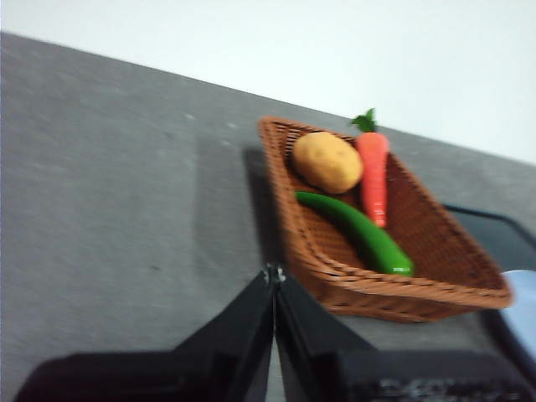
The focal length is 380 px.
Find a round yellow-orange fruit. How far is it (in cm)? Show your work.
Pixel: (327, 162)
Edges: (292, 145), (360, 179)
Size in pixels = sqrt((360 - 292)^2 + (179 - 145)^2) = 76 px
True size ≈ 9.2 cm
Depth = focal length * true size / size in pixels = 380 * 9.2 / 76 = 46.0 cm
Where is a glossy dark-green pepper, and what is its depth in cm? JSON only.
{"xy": [356, 232], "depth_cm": 36.9}
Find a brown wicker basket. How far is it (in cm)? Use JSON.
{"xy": [469, 289], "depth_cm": 28.8}
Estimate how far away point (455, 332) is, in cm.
34.6
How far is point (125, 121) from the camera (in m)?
0.48
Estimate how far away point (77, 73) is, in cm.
57.1
